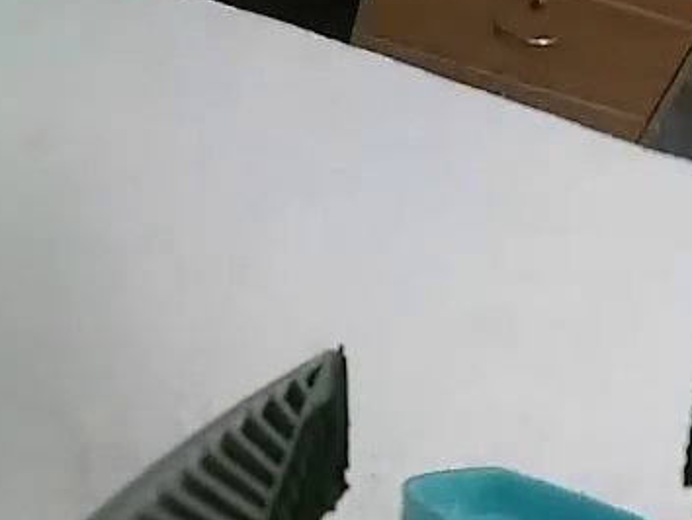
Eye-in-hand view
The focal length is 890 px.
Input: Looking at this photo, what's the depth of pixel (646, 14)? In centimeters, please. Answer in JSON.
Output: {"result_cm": 133.8}
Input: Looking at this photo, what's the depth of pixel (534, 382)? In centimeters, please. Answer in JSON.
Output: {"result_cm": 41.1}
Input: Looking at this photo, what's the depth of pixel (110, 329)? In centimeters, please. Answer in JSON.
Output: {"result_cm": 37.4}
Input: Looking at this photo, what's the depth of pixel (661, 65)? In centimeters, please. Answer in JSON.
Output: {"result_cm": 140.4}
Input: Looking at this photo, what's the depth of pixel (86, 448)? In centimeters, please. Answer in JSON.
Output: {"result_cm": 34.5}
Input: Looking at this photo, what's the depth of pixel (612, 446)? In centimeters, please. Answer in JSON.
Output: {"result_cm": 40.3}
